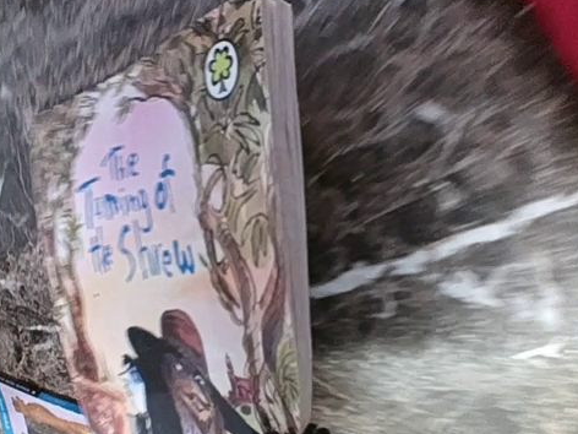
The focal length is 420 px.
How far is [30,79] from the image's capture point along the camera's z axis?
15.5 centimetres

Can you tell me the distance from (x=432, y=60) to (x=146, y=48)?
0.322ft

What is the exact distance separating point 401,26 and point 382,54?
0.42 inches

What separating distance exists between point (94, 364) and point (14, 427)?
0.135 metres

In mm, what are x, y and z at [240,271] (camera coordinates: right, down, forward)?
(-10, 11, 87)

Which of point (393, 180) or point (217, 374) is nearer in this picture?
point (217, 374)

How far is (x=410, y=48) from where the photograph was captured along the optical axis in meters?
0.116

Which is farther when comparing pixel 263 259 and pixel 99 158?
pixel 99 158

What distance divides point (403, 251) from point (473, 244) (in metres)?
0.022

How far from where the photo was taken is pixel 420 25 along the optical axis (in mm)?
114

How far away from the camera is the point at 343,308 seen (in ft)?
0.440

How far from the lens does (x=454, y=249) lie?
0.122 m

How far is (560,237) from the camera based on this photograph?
0.112 m

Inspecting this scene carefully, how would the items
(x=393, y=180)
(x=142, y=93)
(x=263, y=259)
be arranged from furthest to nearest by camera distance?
(x=393, y=180)
(x=142, y=93)
(x=263, y=259)

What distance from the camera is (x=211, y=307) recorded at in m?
0.095

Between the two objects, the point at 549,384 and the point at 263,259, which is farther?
the point at 549,384

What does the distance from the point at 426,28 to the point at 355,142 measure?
4.2cm

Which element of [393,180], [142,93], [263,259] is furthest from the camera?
[393,180]

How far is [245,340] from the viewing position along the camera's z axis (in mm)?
89

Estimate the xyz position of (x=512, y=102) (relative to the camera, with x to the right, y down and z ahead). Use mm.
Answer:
(67, -34, 110)

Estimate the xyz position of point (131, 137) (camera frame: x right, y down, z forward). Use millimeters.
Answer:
(-42, -21, 107)

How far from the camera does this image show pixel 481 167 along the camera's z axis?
0.116 m

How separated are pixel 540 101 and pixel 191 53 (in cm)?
10.0
